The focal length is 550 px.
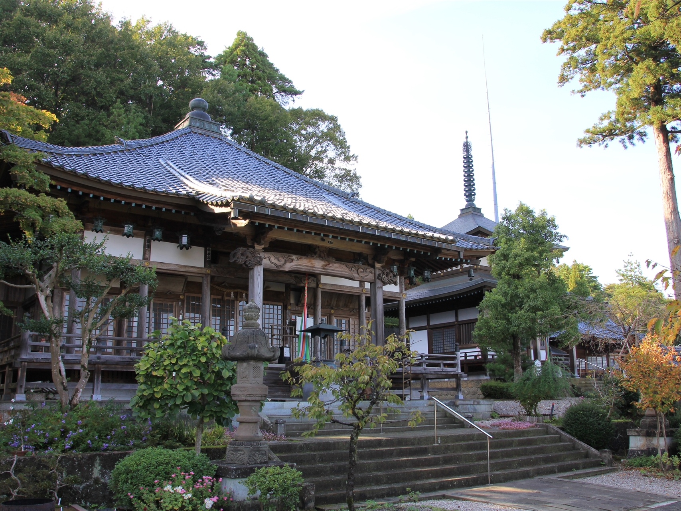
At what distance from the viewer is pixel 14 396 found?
943cm

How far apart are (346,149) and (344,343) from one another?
16.6 m

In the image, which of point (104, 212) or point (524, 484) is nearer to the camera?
point (524, 484)

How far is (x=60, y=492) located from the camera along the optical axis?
260 inches

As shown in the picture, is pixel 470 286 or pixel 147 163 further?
pixel 470 286

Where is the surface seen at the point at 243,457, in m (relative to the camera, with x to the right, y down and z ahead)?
(-1.19, 2.46, 6.71)

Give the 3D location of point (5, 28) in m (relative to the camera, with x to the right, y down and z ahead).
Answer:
(-13.85, -9.39, 22.83)

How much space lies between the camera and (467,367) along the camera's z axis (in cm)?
2304

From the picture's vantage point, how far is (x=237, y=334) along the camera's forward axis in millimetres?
7093

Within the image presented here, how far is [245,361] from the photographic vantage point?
23.2 ft

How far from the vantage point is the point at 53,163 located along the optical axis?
9.66 meters

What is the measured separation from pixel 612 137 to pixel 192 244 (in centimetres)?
1618

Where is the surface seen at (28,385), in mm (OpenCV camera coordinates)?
(-5327, 2221, 9417)

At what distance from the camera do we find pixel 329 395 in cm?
1231

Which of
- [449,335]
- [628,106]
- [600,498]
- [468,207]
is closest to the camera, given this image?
[600,498]

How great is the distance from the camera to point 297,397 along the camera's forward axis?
1253cm

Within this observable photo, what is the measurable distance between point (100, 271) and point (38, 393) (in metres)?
3.05

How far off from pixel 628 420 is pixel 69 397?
12167 millimetres

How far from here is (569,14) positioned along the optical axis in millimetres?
19858

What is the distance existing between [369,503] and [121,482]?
10.1 ft

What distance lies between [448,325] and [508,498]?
1662 centimetres

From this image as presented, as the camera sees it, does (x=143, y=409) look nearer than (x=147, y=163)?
Yes

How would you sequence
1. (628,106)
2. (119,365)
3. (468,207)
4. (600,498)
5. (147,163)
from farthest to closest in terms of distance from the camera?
(468,207), (628,106), (147,163), (119,365), (600,498)
